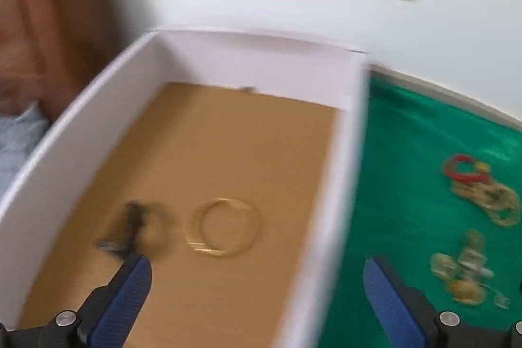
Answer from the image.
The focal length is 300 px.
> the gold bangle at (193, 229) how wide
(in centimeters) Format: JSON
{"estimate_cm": 7.9}
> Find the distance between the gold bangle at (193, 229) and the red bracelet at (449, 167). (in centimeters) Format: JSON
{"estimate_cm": 33.3}
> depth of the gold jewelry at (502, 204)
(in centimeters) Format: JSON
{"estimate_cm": 29.3}
